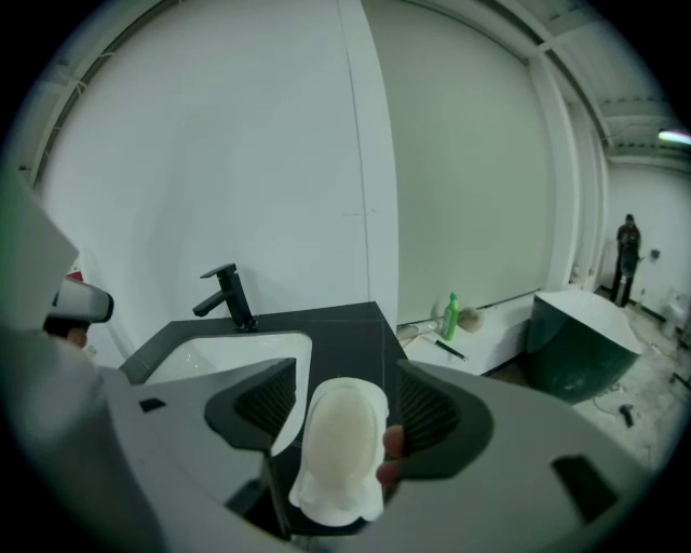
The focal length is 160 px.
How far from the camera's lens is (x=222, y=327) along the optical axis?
407 mm

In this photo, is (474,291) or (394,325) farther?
(474,291)

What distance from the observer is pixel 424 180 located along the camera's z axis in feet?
1.805

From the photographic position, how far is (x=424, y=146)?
19.72 inches

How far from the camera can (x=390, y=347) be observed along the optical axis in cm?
30.1

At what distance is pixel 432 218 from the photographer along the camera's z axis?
1.995ft

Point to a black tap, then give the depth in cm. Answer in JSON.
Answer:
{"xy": [227, 298], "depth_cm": 36.5}

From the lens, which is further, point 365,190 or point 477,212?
point 477,212

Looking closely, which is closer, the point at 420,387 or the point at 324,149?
the point at 420,387

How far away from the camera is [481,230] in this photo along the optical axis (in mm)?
653

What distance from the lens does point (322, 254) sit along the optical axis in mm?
428

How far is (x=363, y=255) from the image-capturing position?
1.441ft

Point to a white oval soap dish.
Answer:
(341, 455)

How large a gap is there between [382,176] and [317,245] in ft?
0.814

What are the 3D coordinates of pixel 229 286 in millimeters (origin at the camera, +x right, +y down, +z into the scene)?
(-298, 23, 359)

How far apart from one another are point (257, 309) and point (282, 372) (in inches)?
17.97

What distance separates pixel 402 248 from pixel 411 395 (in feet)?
2.055

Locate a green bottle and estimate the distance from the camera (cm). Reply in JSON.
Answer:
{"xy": [450, 317], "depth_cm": 64.8}

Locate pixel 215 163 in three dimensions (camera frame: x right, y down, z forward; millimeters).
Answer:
(-354, -307, 311)

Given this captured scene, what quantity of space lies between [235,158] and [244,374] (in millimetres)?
502
